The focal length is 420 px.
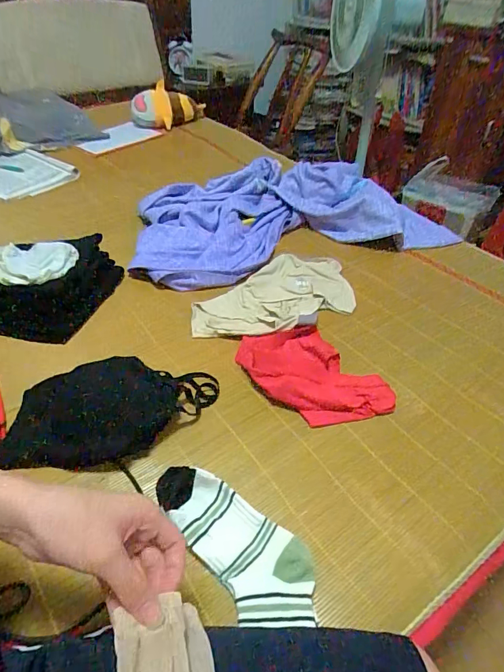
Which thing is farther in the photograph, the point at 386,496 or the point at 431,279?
the point at 431,279

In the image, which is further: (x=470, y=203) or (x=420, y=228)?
(x=470, y=203)

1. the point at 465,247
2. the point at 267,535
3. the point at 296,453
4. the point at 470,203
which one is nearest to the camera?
the point at 267,535

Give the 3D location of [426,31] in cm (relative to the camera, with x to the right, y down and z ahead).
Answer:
(55.1, -96.1, 132.8)

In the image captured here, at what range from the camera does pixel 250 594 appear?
0.424 meters

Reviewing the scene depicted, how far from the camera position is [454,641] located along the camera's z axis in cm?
78.7

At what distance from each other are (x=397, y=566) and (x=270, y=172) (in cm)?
96.1

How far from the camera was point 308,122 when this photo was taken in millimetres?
1917

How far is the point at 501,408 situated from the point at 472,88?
1.272 m

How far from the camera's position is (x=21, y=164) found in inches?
48.20

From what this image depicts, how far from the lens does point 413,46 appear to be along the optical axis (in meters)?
1.408

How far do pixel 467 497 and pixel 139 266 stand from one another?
682mm

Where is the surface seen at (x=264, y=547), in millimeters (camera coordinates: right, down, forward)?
(13, 227, 452)

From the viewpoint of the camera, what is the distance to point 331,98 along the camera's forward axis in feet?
5.743

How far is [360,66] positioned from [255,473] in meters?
1.579

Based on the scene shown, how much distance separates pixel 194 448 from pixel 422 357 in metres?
0.390

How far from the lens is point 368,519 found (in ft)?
1.588

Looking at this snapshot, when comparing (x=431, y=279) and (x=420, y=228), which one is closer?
(x=431, y=279)

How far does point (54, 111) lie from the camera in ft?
4.475

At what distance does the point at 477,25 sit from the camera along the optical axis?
4.034 ft

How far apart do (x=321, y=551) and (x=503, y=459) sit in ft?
0.896

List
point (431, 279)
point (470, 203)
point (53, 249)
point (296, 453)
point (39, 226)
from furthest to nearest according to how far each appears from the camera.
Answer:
point (470, 203) > point (39, 226) > point (431, 279) > point (53, 249) > point (296, 453)

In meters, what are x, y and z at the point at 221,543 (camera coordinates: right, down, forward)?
(-0.033, 0.225, 0.456)
